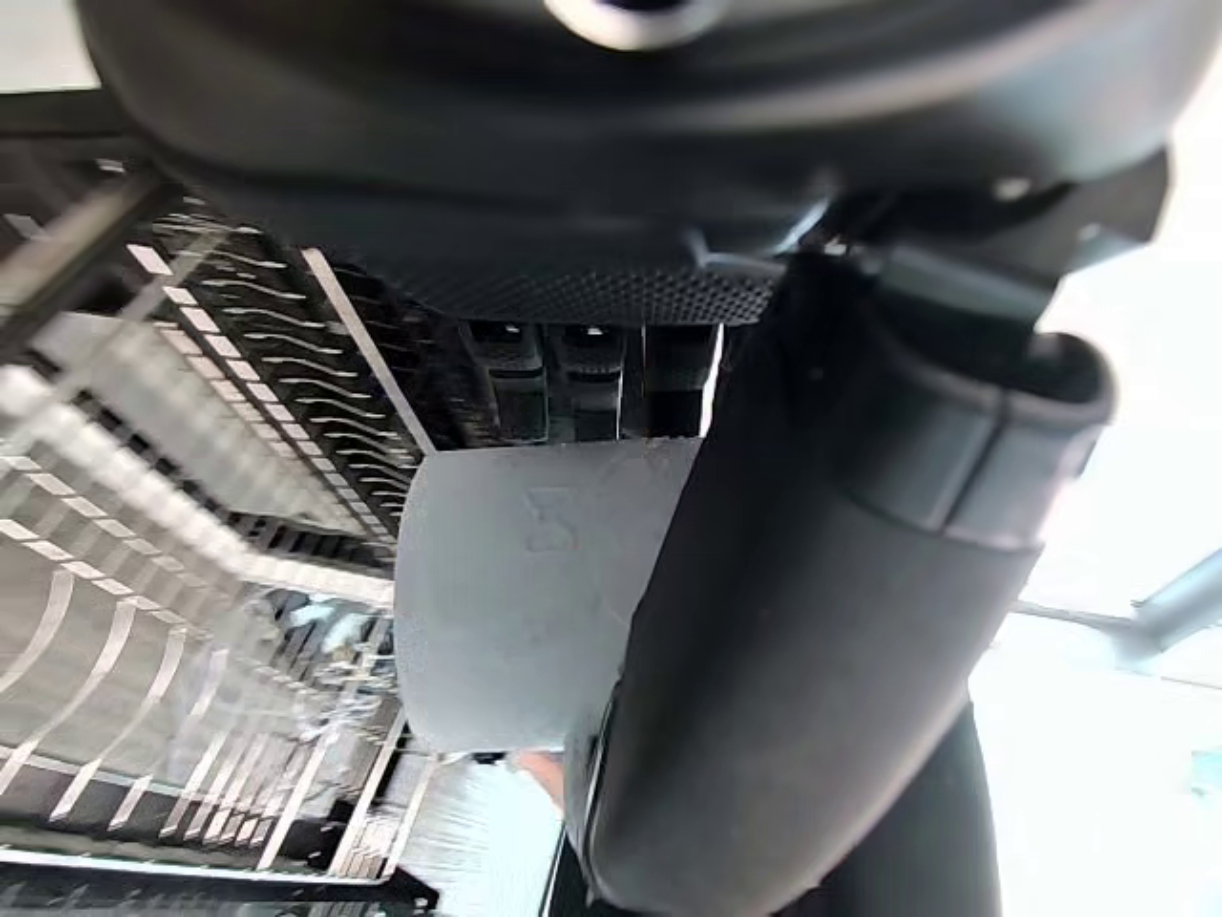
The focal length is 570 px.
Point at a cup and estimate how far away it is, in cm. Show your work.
Position in the image: (516, 595)
Edges: (543, 447), (551, 747)
Size in the image = sqrt((551 - 543)^2 + (747 - 447)^2) = 300 px
Real size ≈ 5.2 cm
Depth = focal length * real size / size in the image = 570 * 5.2 / 300 = 9.9 cm
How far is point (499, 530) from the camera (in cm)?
9.8
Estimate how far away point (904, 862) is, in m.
0.070
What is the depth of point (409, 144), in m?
0.041
